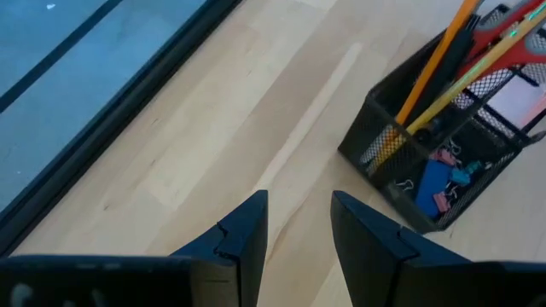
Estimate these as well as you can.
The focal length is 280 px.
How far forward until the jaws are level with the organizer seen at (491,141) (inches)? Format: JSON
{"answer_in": 5.8}
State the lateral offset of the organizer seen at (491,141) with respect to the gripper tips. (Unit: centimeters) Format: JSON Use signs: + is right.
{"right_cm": 19.0}
